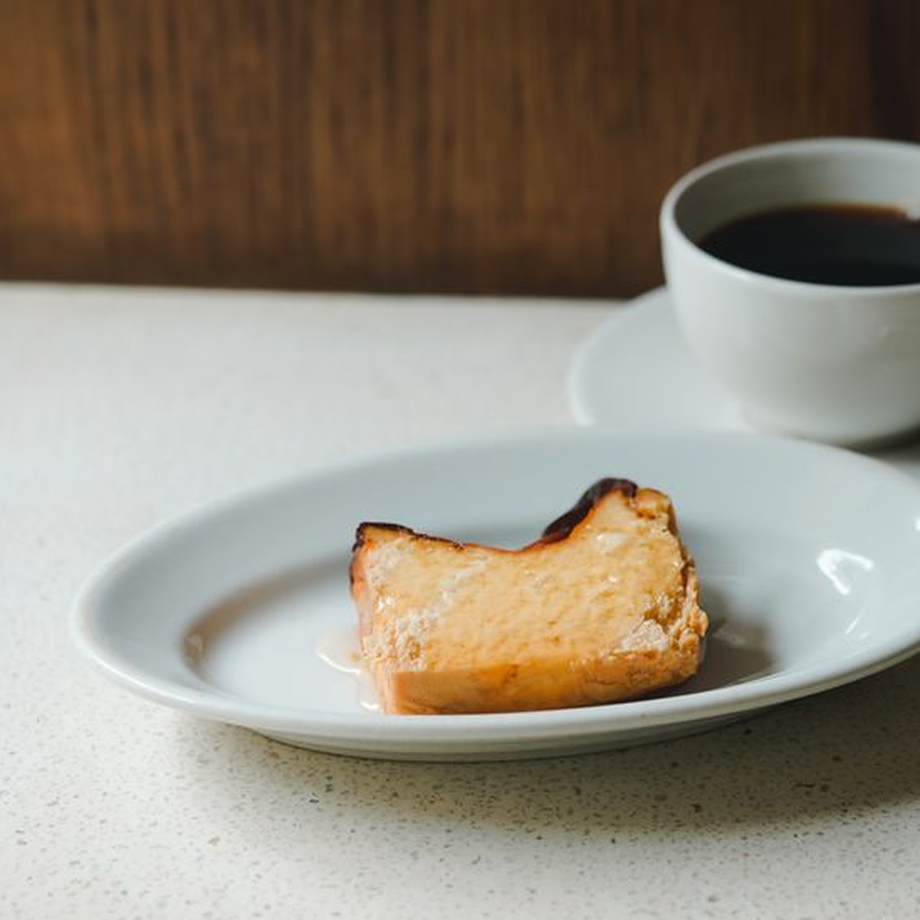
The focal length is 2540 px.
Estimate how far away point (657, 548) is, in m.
0.64
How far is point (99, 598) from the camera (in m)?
0.63
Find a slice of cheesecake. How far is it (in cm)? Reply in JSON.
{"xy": [533, 610], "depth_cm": 61.9}
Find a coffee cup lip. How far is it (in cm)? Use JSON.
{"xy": [848, 150], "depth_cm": 75.5}
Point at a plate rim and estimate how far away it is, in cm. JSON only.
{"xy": [512, 721], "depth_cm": 58.7}
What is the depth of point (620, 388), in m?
0.76
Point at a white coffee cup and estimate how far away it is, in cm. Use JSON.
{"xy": [868, 329], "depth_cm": 69.0}
